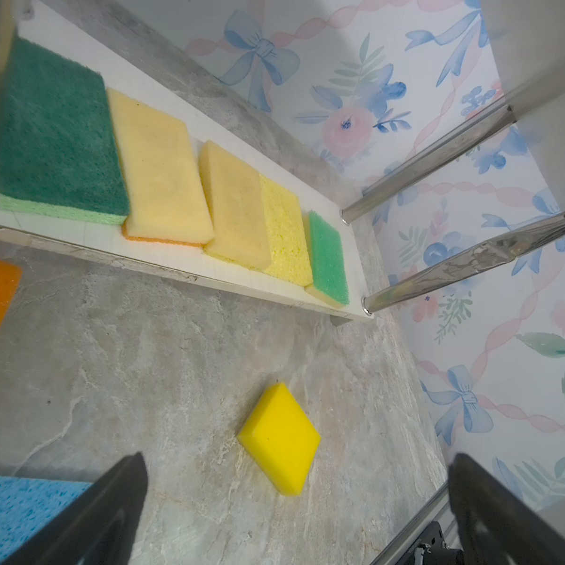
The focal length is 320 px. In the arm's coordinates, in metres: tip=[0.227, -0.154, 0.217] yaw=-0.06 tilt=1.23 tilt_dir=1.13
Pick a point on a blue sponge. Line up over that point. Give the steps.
Blue sponge: at (7, 507)
Spot straight below the gripper: (66, 501)
Error right in the image ~ -0.033 m
Error up in the image ~ -0.004 m
Image right, in the arm's axes = (cos(yaw), sin(yaw)) = (cos(-0.06), sin(-0.06)) = (0.998, -0.060)
Image up, in the arm's axes = (-sin(yaw), cos(yaw)) = (0.060, 0.998)
Move = error right * image right + error up * image up = -0.033 * (0.998, -0.060) + (-0.004) * (0.060, 0.998) = (-0.033, -0.002) m
New position = tip + move = (0.227, -0.154) + (-0.033, -0.002) = (0.194, -0.156) m
Length of the move = sqrt((-0.033)**2 + (-0.002)**2) = 0.033 m
Lined up to begin with (within 0.02 m)? 0.033 >= 0.02, so no
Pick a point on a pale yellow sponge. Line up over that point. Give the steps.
Pale yellow sponge: at (170, 213)
Spot straight below the gripper: (66, 501)
Error right in the image ~ -0.016 m (measured in the arm's xy plane; from this camera angle, the point appears right of the landing spot)
Error up in the image ~ 0.180 m
Image right, in the arm's axes = (cos(yaw), sin(yaw)) = (cos(-0.06), sin(-0.06)) = (0.998, -0.060)
Image up, in the arm's axes = (-sin(yaw), cos(yaw)) = (0.060, 0.998)
Move = error right * image right + error up * image up = -0.016 * (0.998, -0.060) + 0.180 * (0.060, 0.998) = (-0.005, 0.181) m
New position = tip + move = (0.227, -0.154) + (-0.005, 0.181) = (0.222, 0.027) m
Length of the move = sqrt((-0.005)**2 + 0.181**2) = 0.181 m
Lined up to begin with (within 0.02 m)? 0.181 >= 0.02, so no
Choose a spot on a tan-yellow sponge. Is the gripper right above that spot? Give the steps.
Tan-yellow sponge: at (289, 267)
Spot straight below the gripper: (66, 501)
Error right in the image ~ 0.126 m
Error up in the image ~ 0.213 m
Image right, in the arm's axes = (cos(yaw), sin(yaw)) = (cos(-0.06), sin(-0.06)) = (0.998, -0.060)
Image up, in the arm's axes = (-sin(yaw), cos(yaw)) = (0.060, 0.998)
Move = error right * image right + error up * image up = 0.126 * (0.998, -0.060) + 0.213 * (0.060, 0.998) = (0.139, 0.205) m
New position = tip + move = (0.227, -0.154) + (0.139, 0.205) = (0.366, 0.051) m
Length of the move = sqrt(0.139**2 + 0.205**2) = 0.248 m
Lined up (within 0.02 m)? 0.248 >= 0.02, so no
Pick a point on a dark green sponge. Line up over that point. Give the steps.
Dark green sponge: at (57, 173)
Spot straight below the gripper: (66, 501)
Error right in the image ~ -0.088 m
Error up in the image ~ 0.160 m
Image right, in the arm's axes = (cos(yaw), sin(yaw)) = (cos(-0.06), sin(-0.06)) = (0.998, -0.060)
Image up, in the arm's axes = (-sin(yaw), cos(yaw)) = (0.060, 0.998)
Move = error right * image right + error up * image up = -0.088 * (0.998, -0.060) + 0.160 * (0.060, 0.998) = (-0.078, 0.165) m
New position = tip + move = (0.227, -0.154) + (-0.078, 0.165) = (0.149, 0.011) m
Length of the move = sqrt((-0.078)**2 + 0.165**2) = 0.183 m
Lined up to begin with (within 0.02 m)? 0.183 >= 0.02, so no
